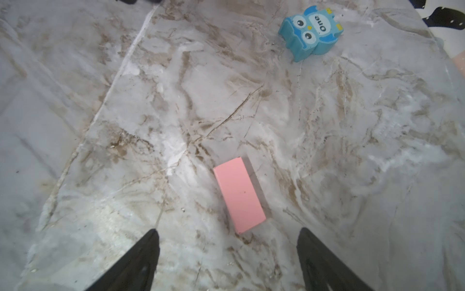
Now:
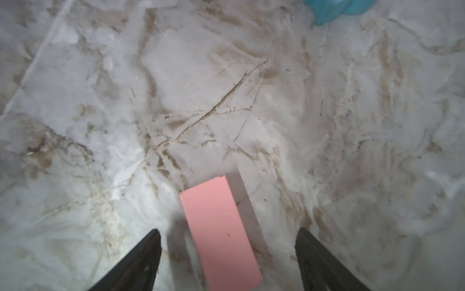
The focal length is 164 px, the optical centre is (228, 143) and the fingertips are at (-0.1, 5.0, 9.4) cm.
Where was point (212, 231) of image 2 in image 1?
[234, 190]
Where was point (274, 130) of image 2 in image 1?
[269, 130]
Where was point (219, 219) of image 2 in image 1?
[238, 183]
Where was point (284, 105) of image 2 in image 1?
[275, 114]
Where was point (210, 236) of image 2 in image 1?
[234, 192]
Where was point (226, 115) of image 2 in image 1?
[238, 121]
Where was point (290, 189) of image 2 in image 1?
[281, 167]
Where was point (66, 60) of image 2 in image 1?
[132, 86]
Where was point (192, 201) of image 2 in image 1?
[221, 172]
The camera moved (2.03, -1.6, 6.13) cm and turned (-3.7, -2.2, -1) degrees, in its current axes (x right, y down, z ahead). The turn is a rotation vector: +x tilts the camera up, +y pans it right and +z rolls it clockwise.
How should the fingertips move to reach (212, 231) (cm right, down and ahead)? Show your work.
Same point in image 1: (234, 190)
Lens distortion: small
With the camera's turn undone = (234, 190) rotated by (3.7, 2.2, 1) degrees = (239, 179)
Disparity in y = 179 - 231 = -52 px
Pixels from centre = 179 - 143 = 36 px
Depth = (focal length * move down - pixels from centre * move ahead) / disparity = (164 * (-1.6) - 36 * 6.13) / (-52) = (-262.4 - 220.68) / (-52) = -483.08 / (-52) = 9.3 cm
Right of the camera ~ -0.9 cm
Down from the camera ~ 4.6 cm
From the fingertips = (right, down, depth) - fingertips = (-0.9, 4.6, 9.3) - (-0.1, 5.0, 9.4) = (-0.8, -0.4, -0.1) cm
Between the fingers? yes
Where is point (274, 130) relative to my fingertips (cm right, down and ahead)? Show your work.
Same point in image 1: (269, 130)
Lens distortion: small
With the camera's turn undone = (269, 130) rotated by (3.7, 2.2, 1) degrees = (276, 120)
Disparity in y = 120 - 130 = -10 px
Pixels from centre = 120 - 143 = -23 px
Depth = (focal length * move down - pixels from centre * move ahead) / disparity = (164 * (-1.6) - (-23) * 6.13) / (-10) = (-262.4 - (-140.99)) / (-10) = -121.41 / (-10) = 12.1 cm
Right of the camera = (x - centre x) * depth / focal length = (274 - 228) * 12.1 / 164 = 3.4 cm
Down from the camera = (y - centre y) * depth / focal length = (130 - 143) * 12.1 / 164 = -1.0 cm
From the fingertips = (right, down, depth) - fingertips = (3.4, -1.0, 12.1) - (-0.1, 5.0, 9.4) = (3.5, -6.0, 2.7) cm
Between the fingers? no
